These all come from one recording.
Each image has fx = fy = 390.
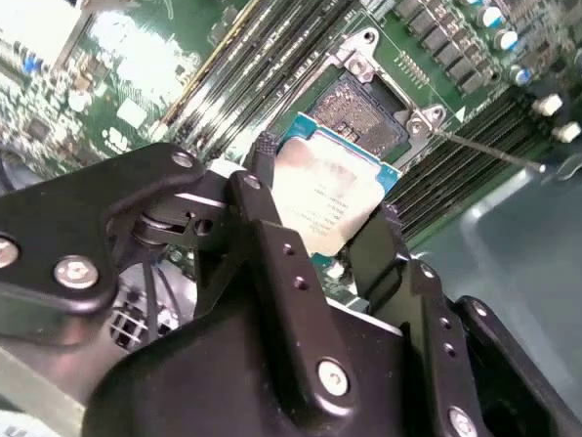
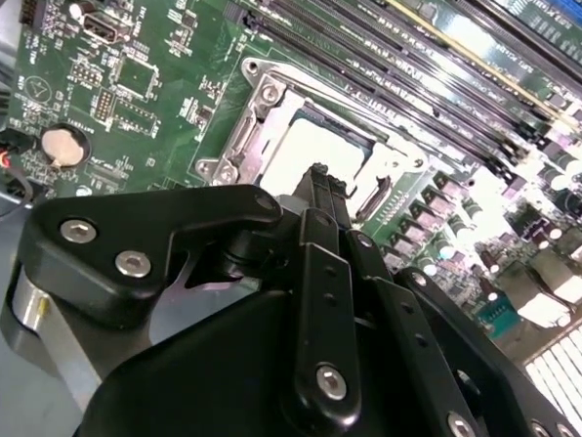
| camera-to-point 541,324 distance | 214 millimeters |
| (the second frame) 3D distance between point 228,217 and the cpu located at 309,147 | 97 millimeters |
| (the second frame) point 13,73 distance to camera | 192 millimeters |
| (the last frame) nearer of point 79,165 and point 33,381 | point 33,381 |
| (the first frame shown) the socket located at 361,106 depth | 206 millimeters |
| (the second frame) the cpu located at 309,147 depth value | 186 millimeters |
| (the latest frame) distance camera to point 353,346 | 72 millimeters |
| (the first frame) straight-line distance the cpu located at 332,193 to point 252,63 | 94 millimeters |
